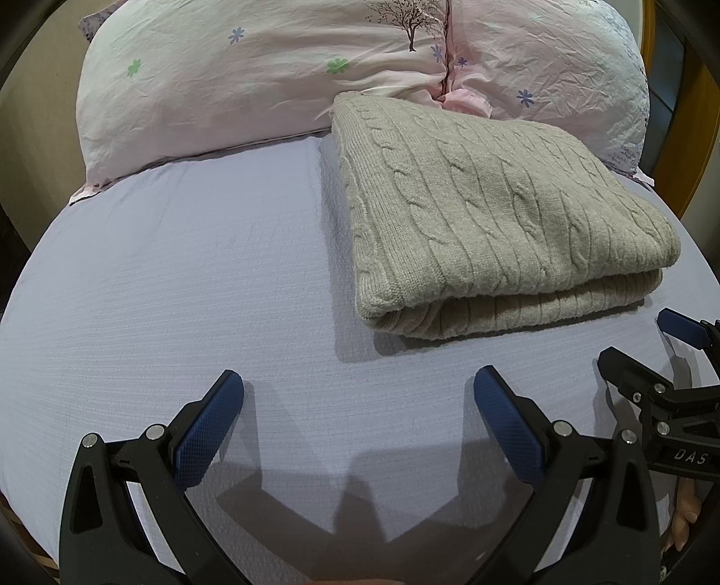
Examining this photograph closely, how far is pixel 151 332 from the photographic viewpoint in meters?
0.120

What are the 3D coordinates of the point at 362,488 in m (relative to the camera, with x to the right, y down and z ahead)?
(0.002, 0.070, 0.083)

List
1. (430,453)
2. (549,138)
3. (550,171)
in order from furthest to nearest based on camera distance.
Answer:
(549,138)
(550,171)
(430,453)

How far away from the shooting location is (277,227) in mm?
165

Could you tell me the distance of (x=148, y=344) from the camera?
116 mm

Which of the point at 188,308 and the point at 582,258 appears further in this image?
the point at 188,308

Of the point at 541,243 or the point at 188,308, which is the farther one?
the point at 188,308

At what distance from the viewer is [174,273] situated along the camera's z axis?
0.476 feet

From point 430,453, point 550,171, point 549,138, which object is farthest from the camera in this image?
point 549,138

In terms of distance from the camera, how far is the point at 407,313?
0.102 m

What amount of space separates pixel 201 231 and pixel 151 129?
0.593 ft

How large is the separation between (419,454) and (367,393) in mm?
32

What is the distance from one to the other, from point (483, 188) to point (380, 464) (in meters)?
0.120

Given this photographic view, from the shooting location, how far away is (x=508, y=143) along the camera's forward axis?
0.124 metres

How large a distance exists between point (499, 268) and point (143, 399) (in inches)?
6.71

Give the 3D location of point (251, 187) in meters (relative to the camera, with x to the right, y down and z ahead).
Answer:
(-0.083, -0.083, 0.196)

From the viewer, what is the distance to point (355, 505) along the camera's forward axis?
0.258 ft

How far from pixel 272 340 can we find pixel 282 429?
0.040 m

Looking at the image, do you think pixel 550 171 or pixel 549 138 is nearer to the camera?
pixel 550 171

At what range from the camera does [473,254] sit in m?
0.096

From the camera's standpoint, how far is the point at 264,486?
8.2 centimetres

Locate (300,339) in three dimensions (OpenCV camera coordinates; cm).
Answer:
(-2.5, 2.0, 12.0)
